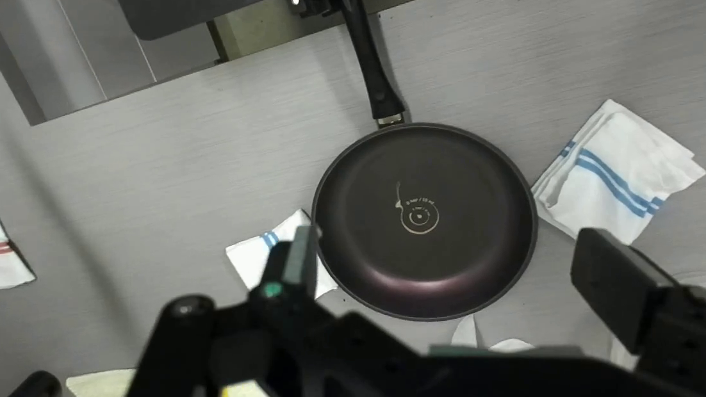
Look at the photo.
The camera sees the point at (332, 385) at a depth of 3.9 in.
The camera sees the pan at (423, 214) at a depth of 28.3 in.
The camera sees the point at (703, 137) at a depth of 23.6 in.
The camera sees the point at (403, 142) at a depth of 26.6 in.
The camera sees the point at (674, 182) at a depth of 24.6 in.
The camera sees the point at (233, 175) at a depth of 29.9 in.
